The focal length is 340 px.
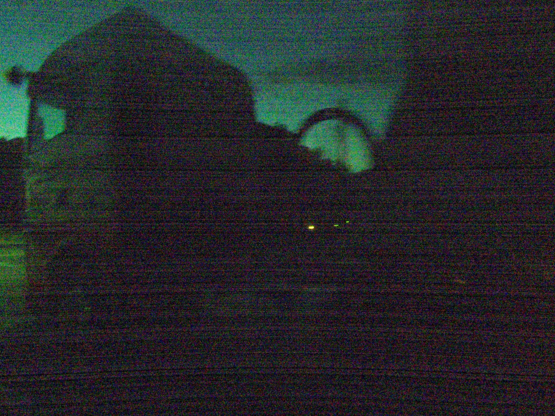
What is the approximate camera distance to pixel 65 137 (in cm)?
370

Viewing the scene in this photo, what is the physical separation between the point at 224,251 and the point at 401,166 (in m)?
2.33

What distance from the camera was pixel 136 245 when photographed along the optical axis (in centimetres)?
306

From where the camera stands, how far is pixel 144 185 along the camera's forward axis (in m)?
3.04

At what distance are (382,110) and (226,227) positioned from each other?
1952 millimetres

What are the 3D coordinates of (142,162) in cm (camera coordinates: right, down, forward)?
(-123, -39, 306)

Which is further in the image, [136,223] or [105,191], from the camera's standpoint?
[105,191]

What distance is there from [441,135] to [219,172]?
217 centimetres

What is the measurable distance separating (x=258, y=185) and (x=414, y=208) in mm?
2085

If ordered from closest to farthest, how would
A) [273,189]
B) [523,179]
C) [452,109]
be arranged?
[523,179] < [452,109] < [273,189]

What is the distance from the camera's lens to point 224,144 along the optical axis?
11.9 ft

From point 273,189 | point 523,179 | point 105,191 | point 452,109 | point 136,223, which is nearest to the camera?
point 523,179

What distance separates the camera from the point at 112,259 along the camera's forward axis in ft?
12.8

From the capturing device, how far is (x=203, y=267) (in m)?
3.73

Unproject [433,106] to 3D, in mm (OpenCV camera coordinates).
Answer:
(1121, -702, 2492)

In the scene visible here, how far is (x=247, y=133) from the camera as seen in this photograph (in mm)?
4083

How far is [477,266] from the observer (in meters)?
2.43

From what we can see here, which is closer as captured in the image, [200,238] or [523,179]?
[523,179]

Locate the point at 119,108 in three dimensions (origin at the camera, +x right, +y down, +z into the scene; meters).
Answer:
(-1.55, -0.94, 3.33)

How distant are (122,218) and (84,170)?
81cm

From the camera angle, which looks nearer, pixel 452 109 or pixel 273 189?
pixel 452 109

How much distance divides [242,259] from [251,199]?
74 centimetres

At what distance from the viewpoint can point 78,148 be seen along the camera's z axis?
3601 mm
